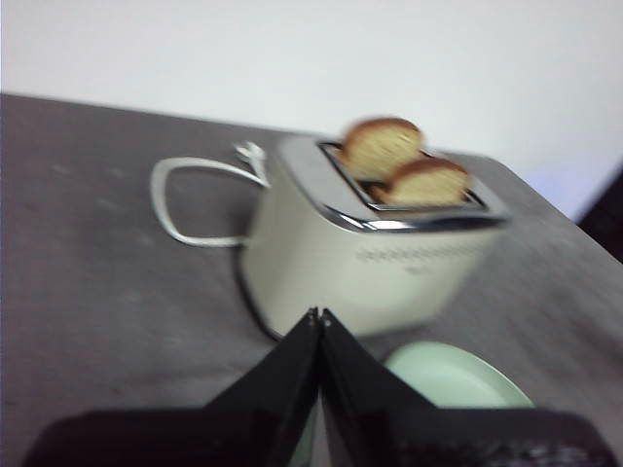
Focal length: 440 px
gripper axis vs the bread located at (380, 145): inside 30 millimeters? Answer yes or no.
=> no
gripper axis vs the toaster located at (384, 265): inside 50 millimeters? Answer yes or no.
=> no
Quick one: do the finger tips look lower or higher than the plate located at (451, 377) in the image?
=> The finger tips are higher in the image.
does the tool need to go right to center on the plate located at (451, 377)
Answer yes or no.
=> yes
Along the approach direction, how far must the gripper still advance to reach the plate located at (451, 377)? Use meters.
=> About 0.300 meters along the axis.
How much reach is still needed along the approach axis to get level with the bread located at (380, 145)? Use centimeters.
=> 34.0 centimeters ahead.
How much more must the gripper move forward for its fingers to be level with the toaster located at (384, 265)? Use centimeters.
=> The toaster located at (384, 265) is 25.5 centimeters ahead.
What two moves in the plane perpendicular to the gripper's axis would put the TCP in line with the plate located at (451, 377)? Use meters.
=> To line the gripper up with the plate located at (451, 377) in its own frame, it should move 0.150 meters to the right and 0.256 meters down.
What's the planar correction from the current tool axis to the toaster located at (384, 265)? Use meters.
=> It's 0.060 meters to the right and 0.097 meters down in the gripper's frame.
